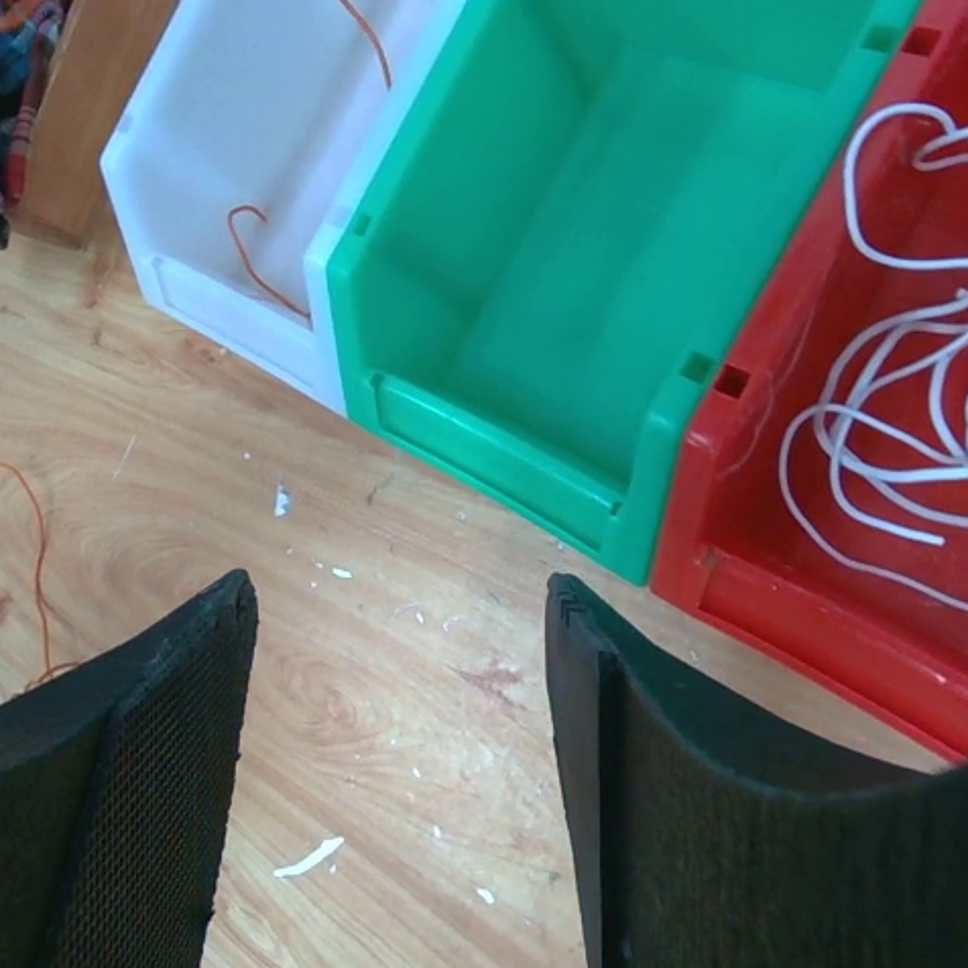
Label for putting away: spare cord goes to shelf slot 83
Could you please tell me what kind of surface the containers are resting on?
They are resting on a light brown surface with a wood-grain pattern.

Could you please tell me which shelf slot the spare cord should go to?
The spare cord should go to shelf slot 83.

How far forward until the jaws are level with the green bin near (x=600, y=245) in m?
0.185 m

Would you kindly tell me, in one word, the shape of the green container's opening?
Rectangular

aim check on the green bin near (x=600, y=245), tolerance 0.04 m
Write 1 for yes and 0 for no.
0

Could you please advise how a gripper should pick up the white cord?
Pinch one strand gently and lift it slowly so that the loops don't tangle or snag.

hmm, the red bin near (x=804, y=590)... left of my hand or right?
right

